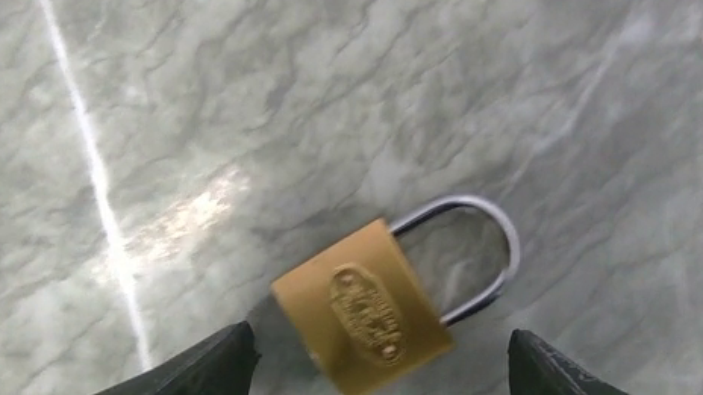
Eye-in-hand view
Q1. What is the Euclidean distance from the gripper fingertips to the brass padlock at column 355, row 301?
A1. Around 0.015 metres, I'd say.

